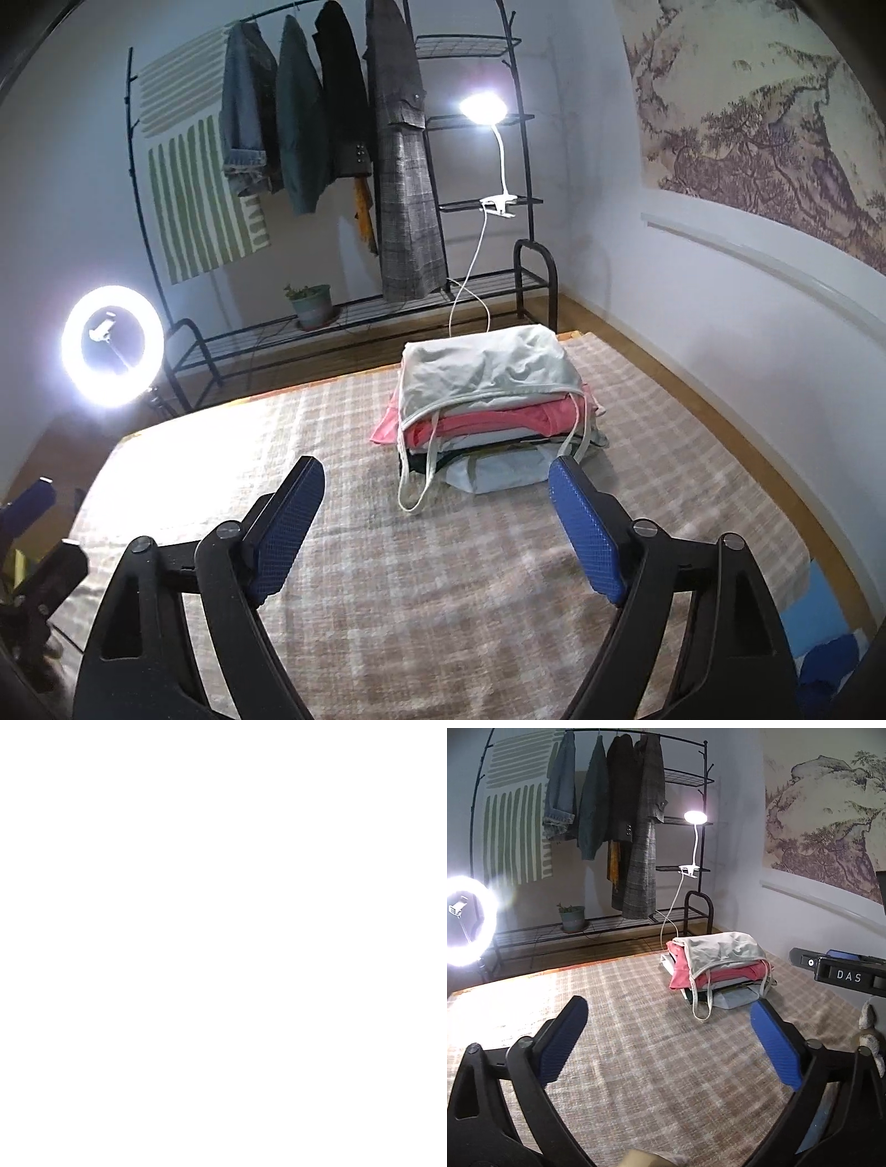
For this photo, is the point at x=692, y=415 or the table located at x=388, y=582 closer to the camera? The table located at x=388, y=582, I think.
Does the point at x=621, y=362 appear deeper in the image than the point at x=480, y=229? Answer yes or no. no
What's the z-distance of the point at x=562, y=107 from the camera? Close to 113.2 cm.
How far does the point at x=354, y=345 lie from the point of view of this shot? Estimated at 144.7 cm.
